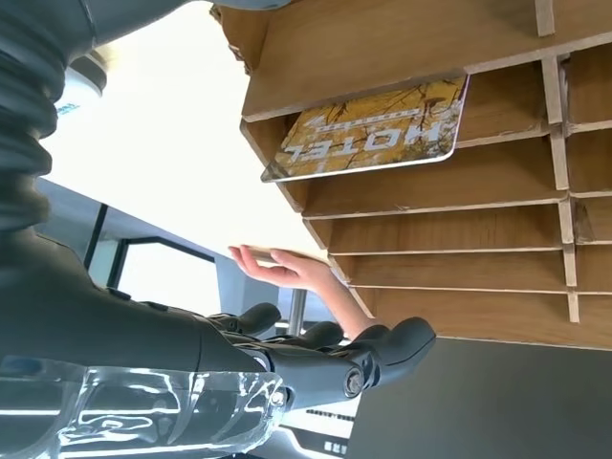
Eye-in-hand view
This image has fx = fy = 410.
> Between point (527, 414) and the yellow HOTEL key card at (368, 129), which is nearer the lens?
yellow HOTEL key card at (368, 129)
> Which is nearest the camera out of point (448, 90) and point (555, 292)?
point (448, 90)
> In this picture, how far from the camera is point (336, 143) (inches)?
4.4
> Distance from camera to point (300, 429): does it exceed 100 inches?
yes
> What's the range from the camera to point (512, 59) (inches)?
4.0
> Quick check: how far is point (336, 143) from the yellow HOTEL key card at (368, 129) (inches)?
0.4
> the depth at point (406, 307) (inches)?
8.5
